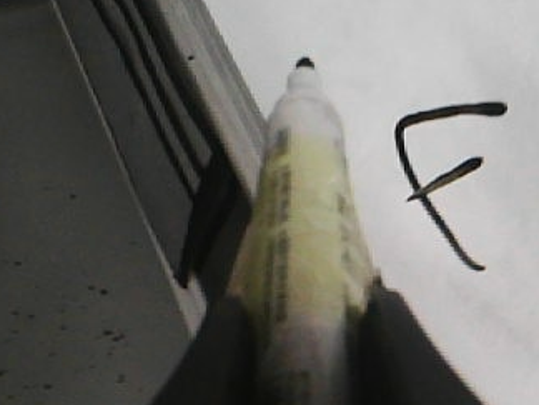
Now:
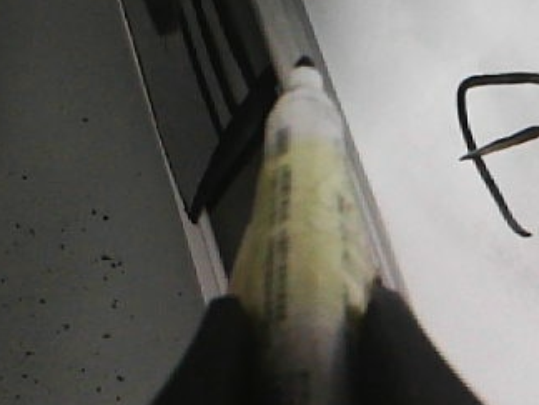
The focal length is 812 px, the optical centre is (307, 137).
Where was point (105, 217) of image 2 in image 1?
[103, 291]
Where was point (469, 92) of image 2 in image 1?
[406, 131]
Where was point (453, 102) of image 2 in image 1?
[392, 144]
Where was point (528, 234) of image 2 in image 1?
[481, 267]
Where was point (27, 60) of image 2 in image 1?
[7, 147]
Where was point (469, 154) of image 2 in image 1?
[415, 194]
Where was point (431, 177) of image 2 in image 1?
[381, 221]
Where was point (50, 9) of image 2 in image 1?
[24, 93]
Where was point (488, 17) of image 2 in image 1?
[412, 55]
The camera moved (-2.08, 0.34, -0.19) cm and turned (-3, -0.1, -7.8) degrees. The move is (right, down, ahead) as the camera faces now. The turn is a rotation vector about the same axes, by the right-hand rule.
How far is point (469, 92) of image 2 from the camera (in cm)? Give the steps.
Match in image 1: (406, 131)
Lens distortion: small
Corrected for the turn = (406, 131) rotated by (3, 0.1, 7.8) degrees = (410, 102)
Parallax in x = 410 - 469 = -59 px
Pixels from centre = 410 - 307 = 103 px
Depth = (focal length × move right - pixels from centre × move ahead) / parallax = (812 × (-2.08) - 103 × (-0.19)) / (-59) = (-1688.96 - (-19.57)) / (-59) = -1669.39 / (-59) = 28.3 cm
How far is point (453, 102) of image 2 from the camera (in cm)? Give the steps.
Match in image 1: (392, 144)
Lens distortion: small
Corrected for the turn = (392, 144) rotated by (3, 0.1, 7.8) degrees = (395, 113)
Parallax in x = 395 - 453 = -58 px
Pixels from centre = 395 - 307 = 88 px
Depth = (focal length × move right - pixels from centre × move ahead) / parallax = (812 × (-2.08) - 88 × (-0.19)) / (-58) = (-1688.96 - (-16.72)) / (-58) = -1672.24 / (-58) = 28.8 cm
